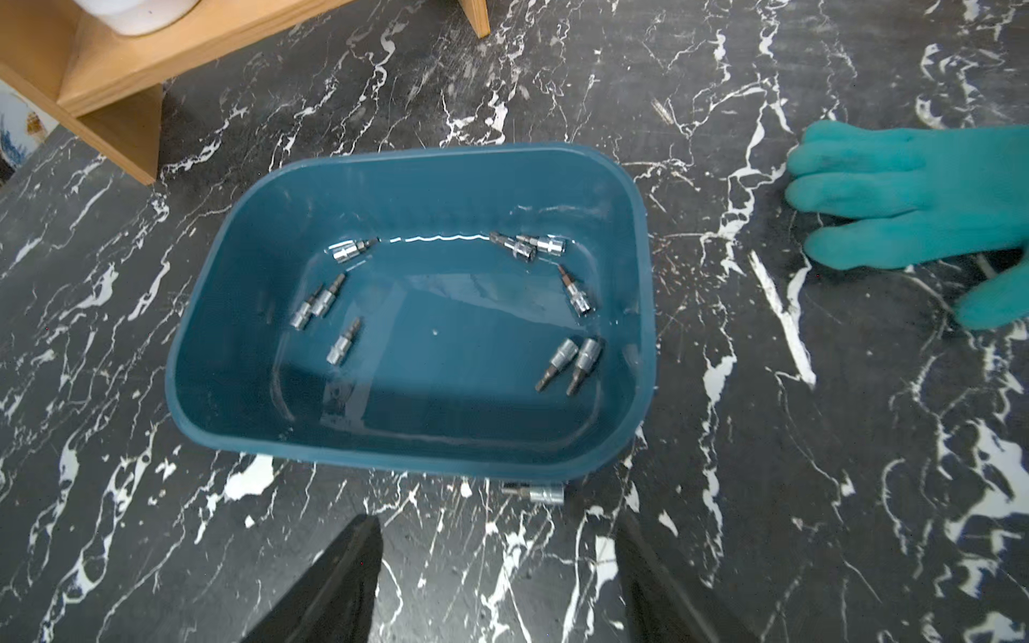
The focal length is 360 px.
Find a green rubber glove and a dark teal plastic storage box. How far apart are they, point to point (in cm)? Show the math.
Green rubber glove: pixel (923, 199), depth ≈ 20.5 cm
Dark teal plastic storage box: pixel (430, 400), depth ≈ 22.6 cm
Offset in the image plane ≈ 30.7 cm
Depth offset = 22.6 − 20.5 = 2.1 cm
Straight-line distance = √(offset in the image plane² + depth offset²) = √(30.7² + 2.1²) = 30.8 cm
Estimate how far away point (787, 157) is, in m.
0.25
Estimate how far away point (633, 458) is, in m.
0.20
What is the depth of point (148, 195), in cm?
35.0
